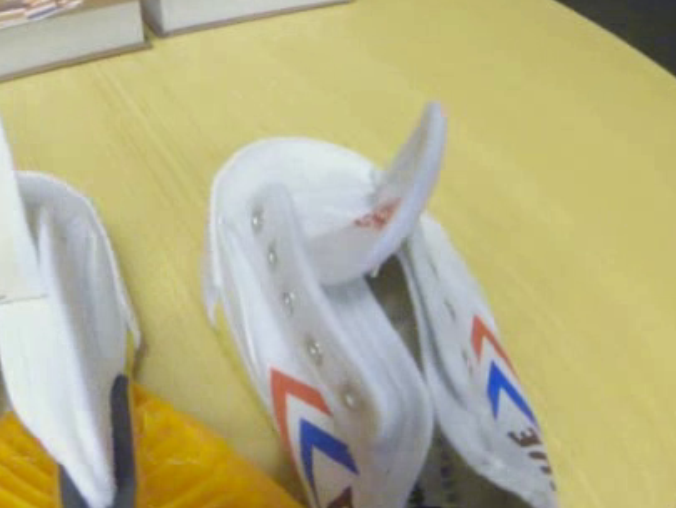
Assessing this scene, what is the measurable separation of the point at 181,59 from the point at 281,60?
6.2 cm

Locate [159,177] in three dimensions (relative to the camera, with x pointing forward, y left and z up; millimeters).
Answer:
(239, 81, 40)

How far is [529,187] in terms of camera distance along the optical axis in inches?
11.11

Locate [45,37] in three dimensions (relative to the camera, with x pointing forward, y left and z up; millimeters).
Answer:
(267, 166, 149)

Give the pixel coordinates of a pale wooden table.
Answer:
(580, 106)

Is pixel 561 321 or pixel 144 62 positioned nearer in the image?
pixel 561 321

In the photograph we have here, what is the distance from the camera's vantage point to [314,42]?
0.335m

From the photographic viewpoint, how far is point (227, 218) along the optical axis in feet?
0.594

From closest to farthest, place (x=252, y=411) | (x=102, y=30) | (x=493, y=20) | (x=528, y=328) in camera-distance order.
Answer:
1. (x=252, y=411)
2. (x=528, y=328)
3. (x=102, y=30)
4. (x=493, y=20)

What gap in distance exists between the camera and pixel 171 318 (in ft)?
0.646

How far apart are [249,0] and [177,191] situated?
0.191 metres

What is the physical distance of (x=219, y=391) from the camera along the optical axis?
185 millimetres

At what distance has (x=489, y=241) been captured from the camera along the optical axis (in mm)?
253

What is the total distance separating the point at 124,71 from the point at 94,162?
0.291ft

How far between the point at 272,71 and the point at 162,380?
0.216 metres

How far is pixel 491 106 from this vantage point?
322 millimetres

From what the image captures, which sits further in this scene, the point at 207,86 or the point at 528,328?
the point at 207,86

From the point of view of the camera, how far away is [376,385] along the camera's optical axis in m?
0.128
